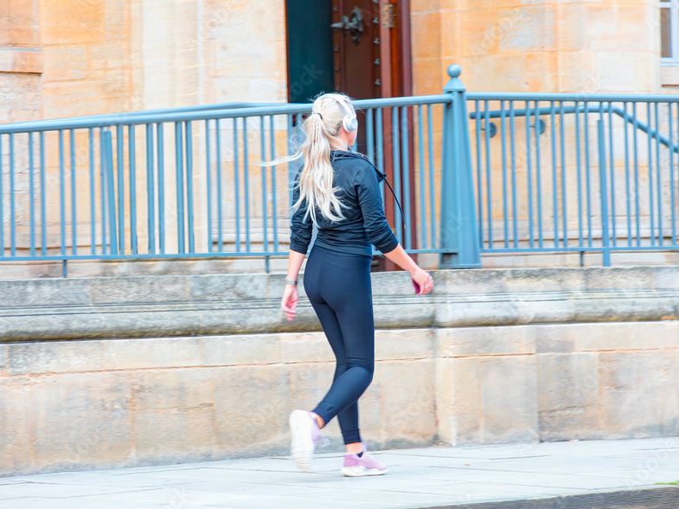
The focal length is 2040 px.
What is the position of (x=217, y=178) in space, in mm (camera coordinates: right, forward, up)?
(-748, 12455, 465)

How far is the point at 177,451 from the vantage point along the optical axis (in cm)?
1187

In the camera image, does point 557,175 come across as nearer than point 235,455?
No

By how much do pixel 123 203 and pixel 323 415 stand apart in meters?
3.35

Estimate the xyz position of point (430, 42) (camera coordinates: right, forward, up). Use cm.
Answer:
(80, 1787, 186)

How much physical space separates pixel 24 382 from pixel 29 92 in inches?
227

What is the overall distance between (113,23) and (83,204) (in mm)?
4347

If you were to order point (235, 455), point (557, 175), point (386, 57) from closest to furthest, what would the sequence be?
point (235, 455)
point (557, 175)
point (386, 57)

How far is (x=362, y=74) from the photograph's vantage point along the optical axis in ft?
61.3

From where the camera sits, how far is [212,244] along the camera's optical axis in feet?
40.9

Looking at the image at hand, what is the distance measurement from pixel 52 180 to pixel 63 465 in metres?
1.80

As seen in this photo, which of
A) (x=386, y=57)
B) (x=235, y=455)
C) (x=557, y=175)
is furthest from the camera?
(x=386, y=57)

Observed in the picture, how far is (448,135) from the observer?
13.1 m

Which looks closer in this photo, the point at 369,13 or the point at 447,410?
the point at 447,410

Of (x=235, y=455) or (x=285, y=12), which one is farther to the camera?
(x=285, y=12)

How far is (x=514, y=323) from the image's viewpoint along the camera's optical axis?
42.4 feet

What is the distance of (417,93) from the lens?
59.3ft

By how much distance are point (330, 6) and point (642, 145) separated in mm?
4387

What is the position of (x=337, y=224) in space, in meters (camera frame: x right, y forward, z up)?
(-0.01, 9.70, 0.14)

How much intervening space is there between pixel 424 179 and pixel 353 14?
5.49 meters

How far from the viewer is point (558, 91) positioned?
16.9m

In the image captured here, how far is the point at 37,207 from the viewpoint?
490 inches

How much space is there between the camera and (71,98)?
54.4ft
